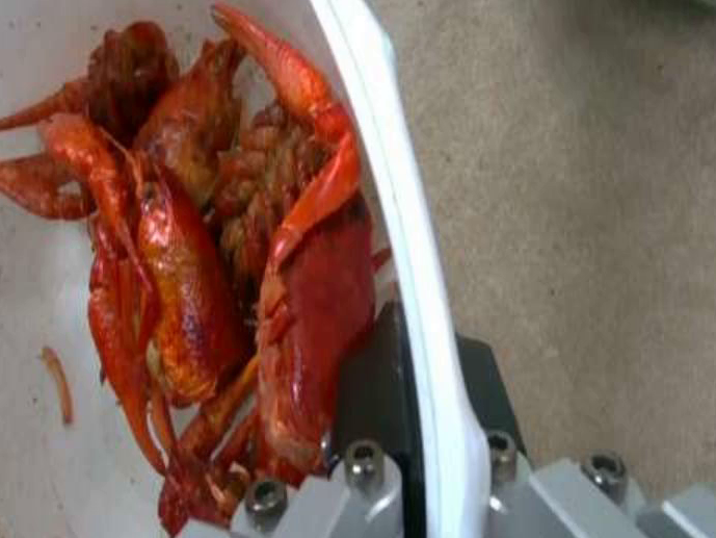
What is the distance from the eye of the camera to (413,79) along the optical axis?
76.0cm

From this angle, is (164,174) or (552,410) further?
(552,410)

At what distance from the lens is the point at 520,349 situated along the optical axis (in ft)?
2.252

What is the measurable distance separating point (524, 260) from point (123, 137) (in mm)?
591

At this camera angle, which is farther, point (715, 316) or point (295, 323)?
point (715, 316)

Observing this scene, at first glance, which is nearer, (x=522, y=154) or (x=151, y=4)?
(x=151, y=4)

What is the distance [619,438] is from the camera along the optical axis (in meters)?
0.625

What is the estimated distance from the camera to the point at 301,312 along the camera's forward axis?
0.409 feet

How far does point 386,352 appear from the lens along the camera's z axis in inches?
4.63

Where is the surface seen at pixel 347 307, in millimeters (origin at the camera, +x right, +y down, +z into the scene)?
(-2, 7, 128)

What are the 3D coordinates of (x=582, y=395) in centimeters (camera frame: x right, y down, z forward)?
(29.1, 12.4, 64.8)

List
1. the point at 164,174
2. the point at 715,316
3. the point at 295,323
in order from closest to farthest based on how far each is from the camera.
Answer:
1. the point at 295,323
2. the point at 164,174
3. the point at 715,316

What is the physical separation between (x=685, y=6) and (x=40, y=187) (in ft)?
2.253

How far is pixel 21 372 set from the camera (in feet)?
0.668

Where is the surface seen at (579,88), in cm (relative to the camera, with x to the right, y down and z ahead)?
(28.6, -17.4, 65.5)

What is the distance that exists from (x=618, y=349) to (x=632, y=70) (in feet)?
0.854

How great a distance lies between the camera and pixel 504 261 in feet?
2.284

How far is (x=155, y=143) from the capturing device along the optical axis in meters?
0.164

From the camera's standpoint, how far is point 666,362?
23.75 inches

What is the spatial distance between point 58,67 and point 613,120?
629 millimetres

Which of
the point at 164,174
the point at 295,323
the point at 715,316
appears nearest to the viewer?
the point at 295,323

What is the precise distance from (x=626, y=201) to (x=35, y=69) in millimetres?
633

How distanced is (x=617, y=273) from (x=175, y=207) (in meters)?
0.608
